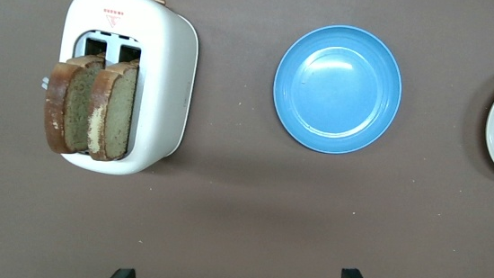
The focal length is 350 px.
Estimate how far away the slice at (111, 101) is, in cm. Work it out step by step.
True span ≈ 10.4 cm
Edges: (103, 160), (117, 64)
Span in the image = √((117 - 103)² + (160 - 64)²) = 97 px
Distance = focal length · true span / span in the image = 350 · 10.4 / 97 = 37.5 cm
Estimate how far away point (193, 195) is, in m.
0.604
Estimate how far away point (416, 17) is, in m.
0.544
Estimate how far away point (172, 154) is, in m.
0.592
